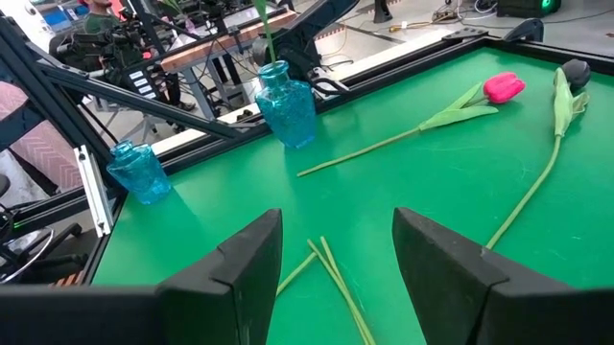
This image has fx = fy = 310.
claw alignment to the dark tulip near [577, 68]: right: 0.32 meters; up: 0.04 meters
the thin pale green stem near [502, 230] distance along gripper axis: 0.14 meters
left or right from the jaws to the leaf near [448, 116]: right
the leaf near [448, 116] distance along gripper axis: 0.32 meters
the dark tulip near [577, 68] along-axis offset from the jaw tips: 0.31 meters
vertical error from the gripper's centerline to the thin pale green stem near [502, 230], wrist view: down: 0.09 meters
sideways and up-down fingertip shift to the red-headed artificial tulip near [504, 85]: right: 0.25 meters; up: 0.02 meters
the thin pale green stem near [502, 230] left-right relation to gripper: right
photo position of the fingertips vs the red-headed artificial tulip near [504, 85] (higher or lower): lower
